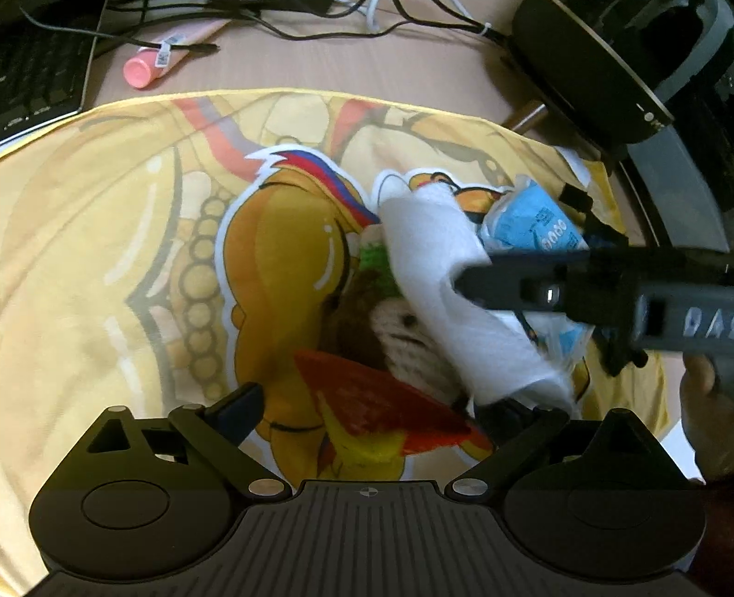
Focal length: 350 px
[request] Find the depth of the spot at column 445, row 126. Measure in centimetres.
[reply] 26.0 cm.
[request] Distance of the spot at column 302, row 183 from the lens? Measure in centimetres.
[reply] 19.5 cm.
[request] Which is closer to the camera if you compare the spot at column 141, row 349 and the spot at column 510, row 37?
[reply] The spot at column 141, row 349.
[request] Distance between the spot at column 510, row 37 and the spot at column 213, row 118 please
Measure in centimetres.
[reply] 30.1 cm.
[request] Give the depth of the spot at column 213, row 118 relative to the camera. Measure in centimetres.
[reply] 18.9 cm.
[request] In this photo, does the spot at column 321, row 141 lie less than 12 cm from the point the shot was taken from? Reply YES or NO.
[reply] NO.
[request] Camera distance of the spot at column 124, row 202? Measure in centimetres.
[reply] 15.4 cm.
